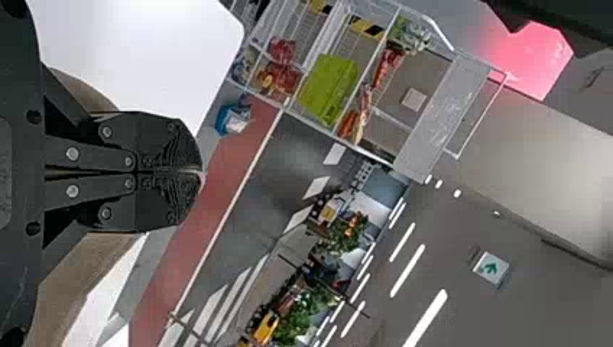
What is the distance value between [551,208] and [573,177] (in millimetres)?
231

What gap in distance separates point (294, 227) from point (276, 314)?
381.0 centimetres

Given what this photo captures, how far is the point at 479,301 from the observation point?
122.75 inches

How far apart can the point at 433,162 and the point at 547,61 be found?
3.540 ft

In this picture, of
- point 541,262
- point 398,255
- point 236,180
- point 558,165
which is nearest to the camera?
point 558,165

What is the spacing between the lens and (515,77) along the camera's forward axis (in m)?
1.99

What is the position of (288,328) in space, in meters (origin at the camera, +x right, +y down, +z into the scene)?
(-0.613, 5.253, 10.431)

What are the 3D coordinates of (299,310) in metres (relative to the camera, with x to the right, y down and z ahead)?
(-0.234, 4.796, 10.836)

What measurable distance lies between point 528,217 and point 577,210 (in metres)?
0.27

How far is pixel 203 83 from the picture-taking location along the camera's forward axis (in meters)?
0.69

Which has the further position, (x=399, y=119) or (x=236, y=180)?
(x=236, y=180)

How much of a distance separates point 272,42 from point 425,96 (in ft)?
3.64

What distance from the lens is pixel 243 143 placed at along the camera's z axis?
3.03 meters

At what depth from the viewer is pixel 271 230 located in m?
5.94

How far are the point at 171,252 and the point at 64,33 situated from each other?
2832 mm

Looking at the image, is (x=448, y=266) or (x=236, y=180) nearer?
(x=236, y=180)

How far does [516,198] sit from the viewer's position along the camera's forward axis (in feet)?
6.52

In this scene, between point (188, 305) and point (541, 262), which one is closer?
point (541, 262)

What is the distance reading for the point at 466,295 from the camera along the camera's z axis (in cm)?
344.1

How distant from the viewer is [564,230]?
6.297 feet

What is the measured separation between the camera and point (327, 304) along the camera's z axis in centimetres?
1144.5

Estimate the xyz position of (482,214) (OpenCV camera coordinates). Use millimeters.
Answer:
(2444, 594, 4335)

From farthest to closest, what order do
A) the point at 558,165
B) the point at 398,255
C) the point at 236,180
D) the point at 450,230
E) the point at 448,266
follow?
the point at 398,255 → the point at 450,230 → the point at 448,266 → the point at 236,180 → the point at 558,165
